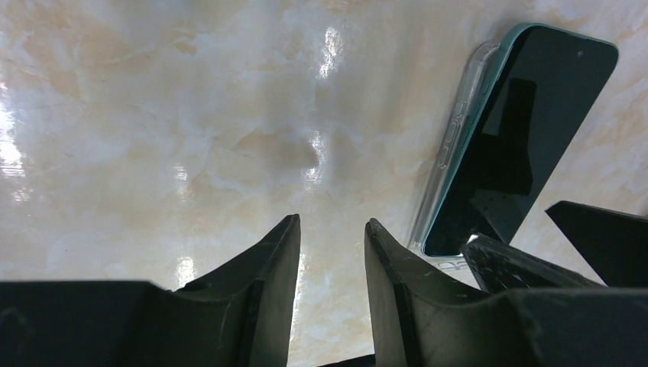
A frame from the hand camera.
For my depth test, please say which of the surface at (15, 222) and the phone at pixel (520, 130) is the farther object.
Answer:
the phone at pixel (520, 130)
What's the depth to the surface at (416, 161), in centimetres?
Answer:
~19.4 centimetres
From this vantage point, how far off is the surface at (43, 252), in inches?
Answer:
~5.6 inches
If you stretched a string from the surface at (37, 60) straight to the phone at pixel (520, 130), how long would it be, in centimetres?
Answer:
~22.7 centimetres
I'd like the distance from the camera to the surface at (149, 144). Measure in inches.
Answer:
~5.4 inches
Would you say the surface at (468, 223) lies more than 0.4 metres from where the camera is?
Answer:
no
